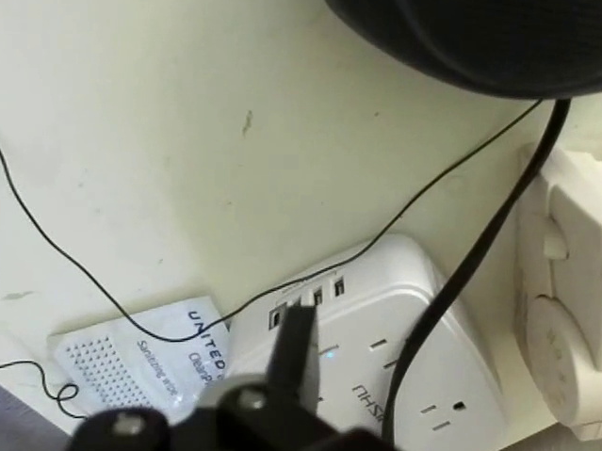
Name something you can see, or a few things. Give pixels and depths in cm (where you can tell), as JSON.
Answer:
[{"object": "white power strip", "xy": [355, 332], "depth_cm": 27.4}, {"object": "thin dark wire", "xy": [6, 168]}, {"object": "wipe packet", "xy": [134, 360], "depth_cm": 32.8}]

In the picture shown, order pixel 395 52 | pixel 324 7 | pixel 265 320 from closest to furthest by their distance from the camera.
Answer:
pixel 395 52
pixel 324 7
pixel 265 320

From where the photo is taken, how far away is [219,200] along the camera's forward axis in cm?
28.8

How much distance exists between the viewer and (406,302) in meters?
0.27

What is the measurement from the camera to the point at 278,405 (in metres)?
0.11

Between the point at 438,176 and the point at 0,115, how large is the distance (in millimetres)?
168

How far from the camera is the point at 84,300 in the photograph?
31.6 cm

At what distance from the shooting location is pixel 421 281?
270mm

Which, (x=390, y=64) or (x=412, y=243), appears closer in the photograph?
(x=390, y=64)

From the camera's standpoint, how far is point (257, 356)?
280mm

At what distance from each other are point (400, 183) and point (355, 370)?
8.0 cm

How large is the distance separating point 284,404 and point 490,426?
0.22 metres

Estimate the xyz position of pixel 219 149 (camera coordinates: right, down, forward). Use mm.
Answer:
(-31, -30, 276)

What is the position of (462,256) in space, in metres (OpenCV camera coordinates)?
(0.072, 0.014, 0.302)

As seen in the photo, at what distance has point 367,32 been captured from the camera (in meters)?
0.21

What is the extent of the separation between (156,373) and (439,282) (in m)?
0.14

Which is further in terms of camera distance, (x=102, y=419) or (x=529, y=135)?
(x=529, y=135)

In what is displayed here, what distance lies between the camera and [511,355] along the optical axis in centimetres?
33.6
